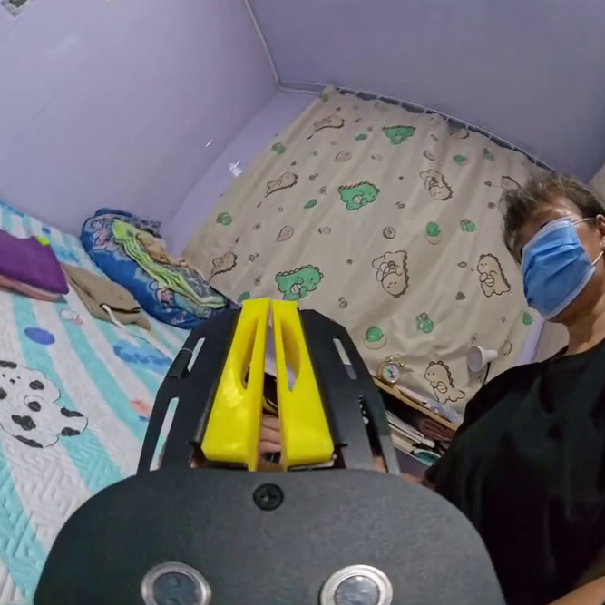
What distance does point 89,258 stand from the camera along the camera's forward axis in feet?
3.627

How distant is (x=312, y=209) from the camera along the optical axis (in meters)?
1.519

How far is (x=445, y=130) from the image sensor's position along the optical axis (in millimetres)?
1521

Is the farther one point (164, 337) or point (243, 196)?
point (243, 196)

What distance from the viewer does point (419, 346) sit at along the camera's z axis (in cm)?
124.8

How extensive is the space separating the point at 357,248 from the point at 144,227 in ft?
4.887

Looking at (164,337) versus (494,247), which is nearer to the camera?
(164,337)

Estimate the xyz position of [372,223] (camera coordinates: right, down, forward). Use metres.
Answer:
(0.422, -0.465, 1.451)

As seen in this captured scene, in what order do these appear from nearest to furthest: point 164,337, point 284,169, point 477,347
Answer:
point 164,337 < point 477,347 < point 284,169

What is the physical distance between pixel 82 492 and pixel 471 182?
211.5cm

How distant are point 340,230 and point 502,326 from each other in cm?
108.5

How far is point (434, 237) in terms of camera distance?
4.441ft

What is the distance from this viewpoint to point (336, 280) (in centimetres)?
141.0

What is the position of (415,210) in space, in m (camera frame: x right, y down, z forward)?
(0.695, -0.546, 1.412)

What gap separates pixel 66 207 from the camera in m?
1.076

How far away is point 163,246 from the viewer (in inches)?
62.28

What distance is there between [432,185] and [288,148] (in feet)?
3.477

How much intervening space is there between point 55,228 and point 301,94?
92.69 inches

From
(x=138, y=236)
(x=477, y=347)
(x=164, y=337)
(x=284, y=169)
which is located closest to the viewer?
(x=164, y=337)

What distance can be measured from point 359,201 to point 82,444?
1651 millimetres

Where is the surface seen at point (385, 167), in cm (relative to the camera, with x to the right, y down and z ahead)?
(57.9, -89.9, 153.5)

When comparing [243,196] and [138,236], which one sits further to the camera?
[243,196]

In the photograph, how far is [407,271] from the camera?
134.4 centimetres
